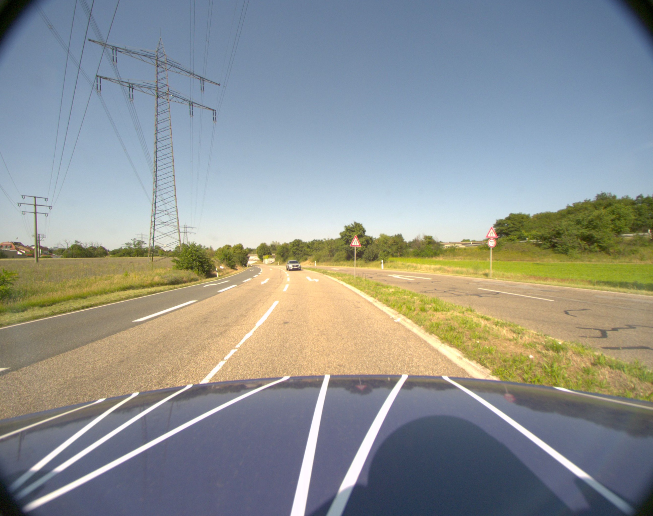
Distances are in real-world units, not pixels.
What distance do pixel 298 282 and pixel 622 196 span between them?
4016 inches

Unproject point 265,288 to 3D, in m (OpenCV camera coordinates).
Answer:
(-3.78, 1.68, 13.92)

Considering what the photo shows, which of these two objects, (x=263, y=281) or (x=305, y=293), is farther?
(x=263, y=281)

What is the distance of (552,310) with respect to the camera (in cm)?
654

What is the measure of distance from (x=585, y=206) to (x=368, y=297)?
293 feet

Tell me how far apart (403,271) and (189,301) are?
785 inches

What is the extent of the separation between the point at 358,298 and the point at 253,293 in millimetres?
5726

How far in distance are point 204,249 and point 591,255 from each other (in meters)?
58.5

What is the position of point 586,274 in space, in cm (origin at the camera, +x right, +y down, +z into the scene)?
(2136, 114, 1892)

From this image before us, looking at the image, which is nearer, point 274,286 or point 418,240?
point 274,286

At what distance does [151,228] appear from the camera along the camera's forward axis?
5135cm

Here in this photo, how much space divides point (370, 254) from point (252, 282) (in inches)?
1064

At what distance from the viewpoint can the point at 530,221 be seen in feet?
250

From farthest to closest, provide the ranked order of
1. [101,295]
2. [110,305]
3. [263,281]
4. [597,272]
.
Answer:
[597,272] > [263,281] > [101,295] > [110,305]

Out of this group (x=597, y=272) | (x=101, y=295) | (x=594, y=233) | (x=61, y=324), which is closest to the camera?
(x=61, y=324)

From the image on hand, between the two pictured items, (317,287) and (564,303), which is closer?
(564,303)

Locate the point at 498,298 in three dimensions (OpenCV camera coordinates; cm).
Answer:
(626, 140, 839)

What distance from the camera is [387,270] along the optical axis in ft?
86.7

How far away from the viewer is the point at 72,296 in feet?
34.0

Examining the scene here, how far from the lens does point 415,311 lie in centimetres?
627

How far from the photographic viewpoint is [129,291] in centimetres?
1333

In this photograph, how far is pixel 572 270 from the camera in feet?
71.0

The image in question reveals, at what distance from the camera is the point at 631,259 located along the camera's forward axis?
32.4 m
